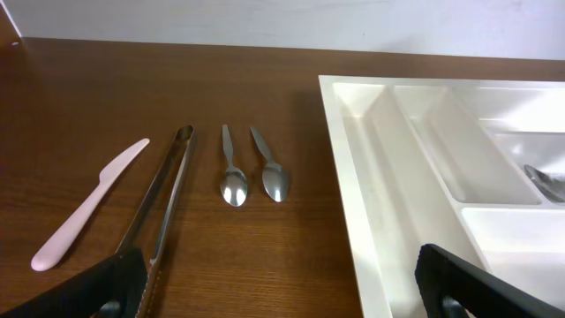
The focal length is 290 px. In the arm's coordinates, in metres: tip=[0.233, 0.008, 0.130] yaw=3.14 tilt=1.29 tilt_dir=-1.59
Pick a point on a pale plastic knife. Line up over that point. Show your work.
Pale plastic knife: pixel (49, 254)
Spot straight below the gripper: below the picture
Gap right in the picture ~ -0.190 m
Gap up in the picture ~ 0.074 m
Picture right, in the arm's axes = (cos(yaw), sin(yaw)) = (cos(3.14), sin(3.14)) = (-1.000, 0.002)
Picture up, in the arm's axes = (-sin(yaw), cos(yaw)) = (-0.002, -1.000)
Move = gap right * picture right + gap up * picture up = -0.190 * (-1.000, 0.002) + 0.074 * (-0.002, -1.000) = (0.190, -0.074) m
Goal = tip + move = (0.233, 0.008) + (0.190, -0.074) = (0.423, -0.066) m
Distance to move = sqrt(0.190**2 + (-0.074)**2) = 0.204 m
Lined up before the move (within 0.02 m)? 0.204 >= 0.02, so no
